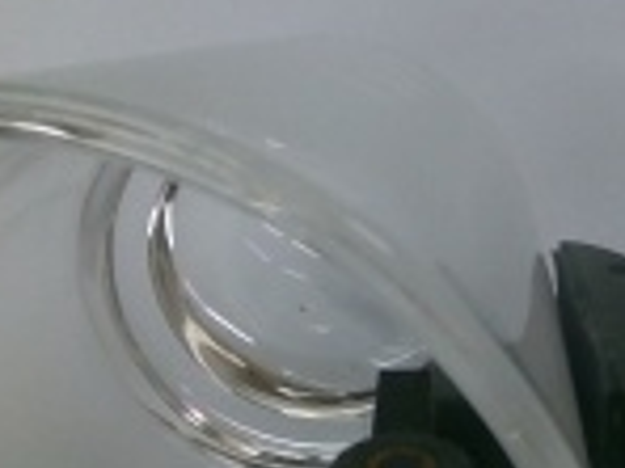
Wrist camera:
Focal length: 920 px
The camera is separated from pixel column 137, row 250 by 177 mm.
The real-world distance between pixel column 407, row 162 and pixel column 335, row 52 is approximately 34 mm.
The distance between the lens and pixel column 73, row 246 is 180 mm.
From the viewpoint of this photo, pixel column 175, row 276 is 175 mm away.
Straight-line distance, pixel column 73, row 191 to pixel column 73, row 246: 10 mm.
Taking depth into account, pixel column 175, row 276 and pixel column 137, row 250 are 9 mm apart.
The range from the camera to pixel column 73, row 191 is 179 mm.
